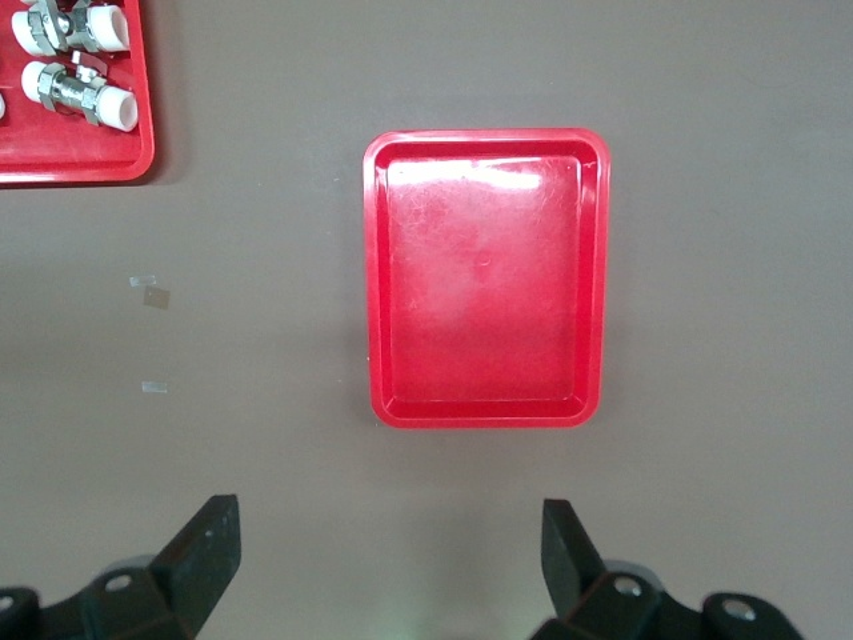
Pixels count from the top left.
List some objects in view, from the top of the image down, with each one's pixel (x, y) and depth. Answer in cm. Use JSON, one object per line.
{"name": "metal valve fitting", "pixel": [43, 30], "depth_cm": 51.3}
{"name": "metal valve fitting", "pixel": [87, 91], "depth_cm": 52.7}
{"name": "red plastic tray", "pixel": [37, 144], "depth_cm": 57.8}
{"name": "red plastic tray", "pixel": [485, 250], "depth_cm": 59.1}

